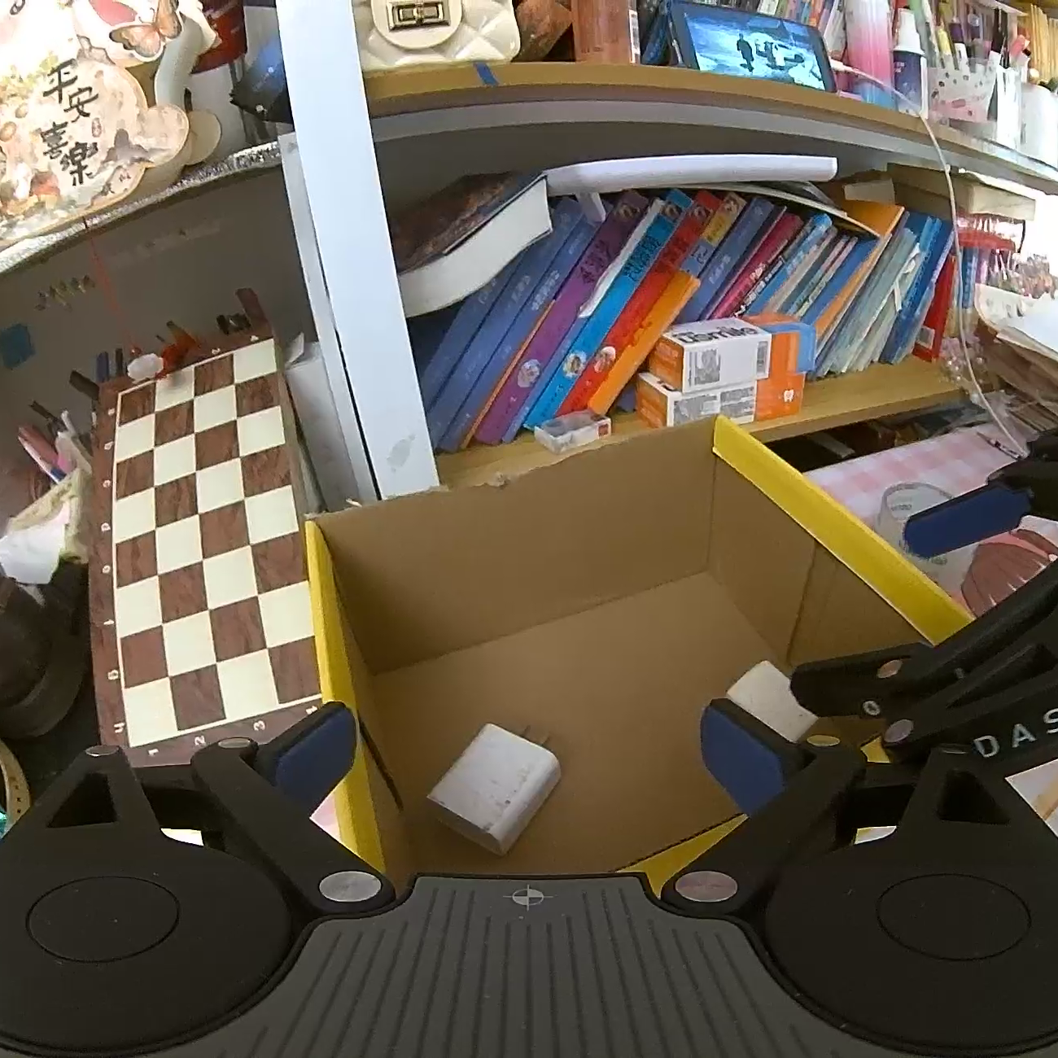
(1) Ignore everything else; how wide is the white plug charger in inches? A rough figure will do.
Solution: Looks like 2in.
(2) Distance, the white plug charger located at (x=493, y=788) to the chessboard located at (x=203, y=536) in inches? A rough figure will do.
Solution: 8in
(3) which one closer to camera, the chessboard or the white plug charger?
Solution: Looks like the white plug charger.
